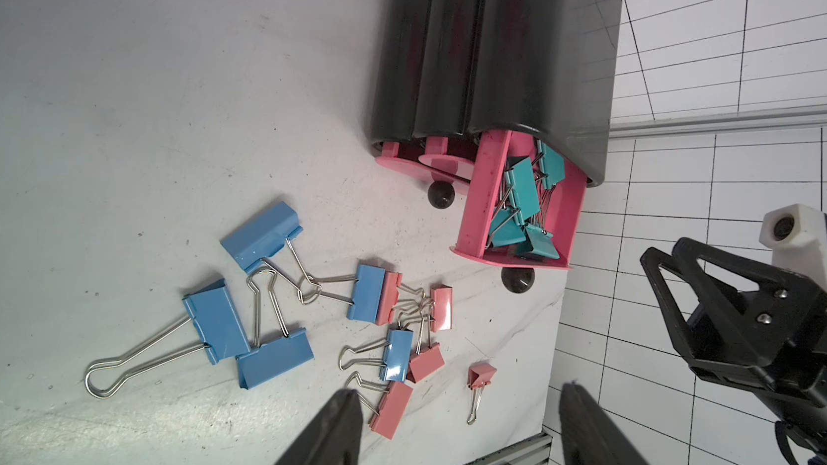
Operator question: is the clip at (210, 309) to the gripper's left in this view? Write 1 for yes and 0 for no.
1

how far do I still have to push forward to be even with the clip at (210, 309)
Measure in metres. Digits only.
0.114

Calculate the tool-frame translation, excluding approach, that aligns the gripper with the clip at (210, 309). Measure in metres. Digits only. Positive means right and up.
-0.163, -0.073

